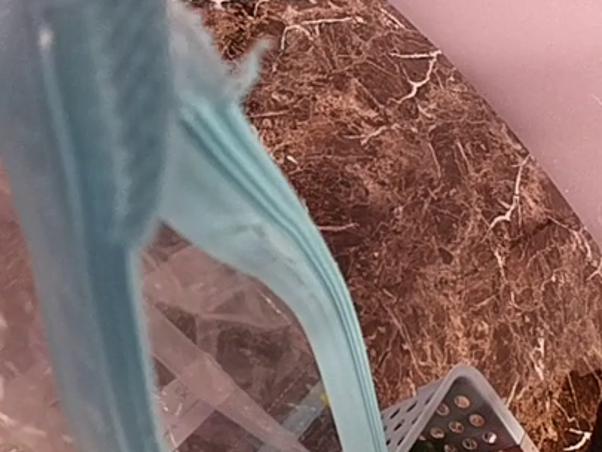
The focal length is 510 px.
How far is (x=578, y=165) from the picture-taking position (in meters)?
0.647

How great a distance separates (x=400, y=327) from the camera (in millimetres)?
360

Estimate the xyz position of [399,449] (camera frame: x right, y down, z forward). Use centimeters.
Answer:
(4.8, 10.2, 21.9)

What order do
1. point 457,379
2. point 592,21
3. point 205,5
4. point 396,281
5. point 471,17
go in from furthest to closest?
point 471,17
point 592,21
point 205,5
point 396,281
point 457,379

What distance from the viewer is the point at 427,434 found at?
0.273 m

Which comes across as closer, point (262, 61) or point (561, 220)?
point (262, 61)

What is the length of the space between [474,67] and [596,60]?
177mm

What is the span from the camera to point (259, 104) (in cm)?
40.4

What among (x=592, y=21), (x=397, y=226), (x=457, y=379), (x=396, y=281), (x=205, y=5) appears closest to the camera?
(x=457, y=379)

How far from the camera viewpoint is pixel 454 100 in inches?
22.74

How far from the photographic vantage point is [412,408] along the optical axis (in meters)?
0.250

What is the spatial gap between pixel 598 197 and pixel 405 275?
439mm

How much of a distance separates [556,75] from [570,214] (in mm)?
185

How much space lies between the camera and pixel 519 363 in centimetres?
41.0

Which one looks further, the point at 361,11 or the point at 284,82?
the point at 361,11

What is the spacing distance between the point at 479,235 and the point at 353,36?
9.90 inches

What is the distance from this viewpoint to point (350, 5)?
0.579 meters

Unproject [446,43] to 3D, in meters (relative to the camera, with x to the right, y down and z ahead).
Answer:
(0.216, -0.263, 0.693)

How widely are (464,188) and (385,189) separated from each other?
0.368 feet

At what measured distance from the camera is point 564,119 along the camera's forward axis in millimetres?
635

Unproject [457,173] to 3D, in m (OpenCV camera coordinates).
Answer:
(0.157, -0.054, 0.498)

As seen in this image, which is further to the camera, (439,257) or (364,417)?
(439,257)

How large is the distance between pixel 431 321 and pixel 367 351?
0.071 m
